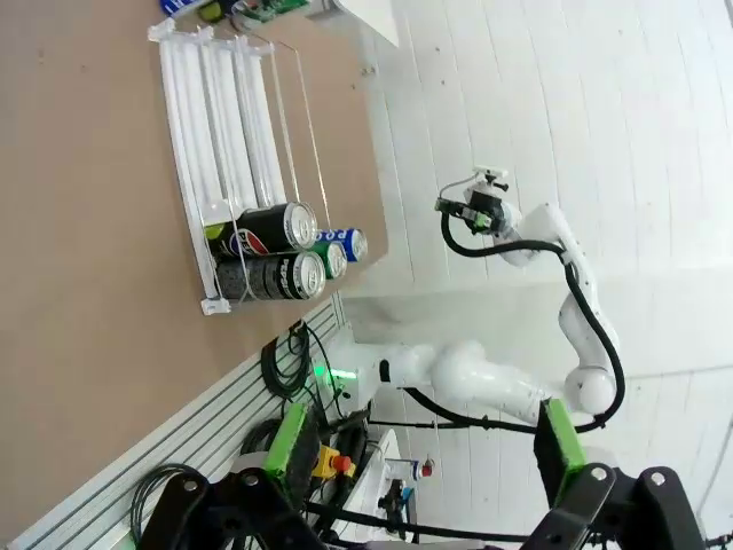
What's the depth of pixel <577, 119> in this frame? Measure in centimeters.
Approximately 156.9 centimeters
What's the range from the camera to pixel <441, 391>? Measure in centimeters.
Approximately 89.8 centimeters
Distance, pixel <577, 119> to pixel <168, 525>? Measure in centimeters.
Approximately 194.0 centimeters
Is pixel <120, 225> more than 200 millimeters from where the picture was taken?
Yes
